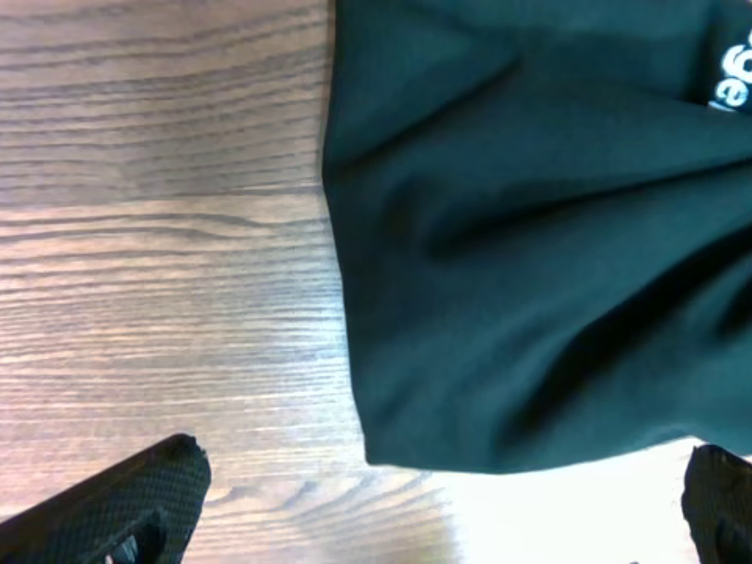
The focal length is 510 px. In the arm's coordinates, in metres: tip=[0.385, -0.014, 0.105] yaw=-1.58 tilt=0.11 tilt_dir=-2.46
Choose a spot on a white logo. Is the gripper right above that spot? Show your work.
White logo: at (746, 60)
Where the gripper would land: (425, 221)
Gap right in the picture ~ 0.106 m
Gap up in the picture ~ 0.057 m
Picture right, in the arm's axes = (cos(yaw), sin(yaw)) = (cos(-1.58), sin(-1.58)) = (-0.009, -1.000)
Picture up, in the arm's axes = (-sin(yaw), cos(yaw)) = (1.000, -0.009)
Move = gap right * picture right + gap up * picture up = 0.106 * (-0.009, -1.000) + 0.057 * (1.000, -0.009) = (0.056, -0.107) m
Goal = tip + move = (0.385, -0.014) + (0.056, -0.107) = (0.441, -0.121) m
Distance to move = sqrt(0.056**2 + (-0.107)**2) = 0.121 m
Lined up (within 0.02 m)? 0.121 >= 0.02, so no
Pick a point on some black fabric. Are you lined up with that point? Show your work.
Black fabric: at (644, 263)
Where the gripper would land: (425, 221)
Gap right in the picture ~ 0.085 m
Gap up in the picture ~ -0.017 m
Picture right, in the arm's axes = (cos(yaw), sin(yaw)) = (cos(-1.58), sin(-1.58)) = (-0.009, -1.000)
Picture up, in the arm's axes = (-sin(yaw), cos(yaw)) = (1.000, -0.009)
Move = gap right * picture right + gap up * picture up = 0.085 * (-0.009, -1.000) + (-0.017) * (1.000, -0.009) = (-0.018, -0.085) m
Goal = tip + move = (0.385, -0.014) + (-0.018, -0.085) = (0.367, -0.099) m
Distance to move = sqrt((-0.018)**2 + (-0.085)**2) = 0.087 m
Lined up (within 0.02 m)? 0.087 >= 0.02, so no
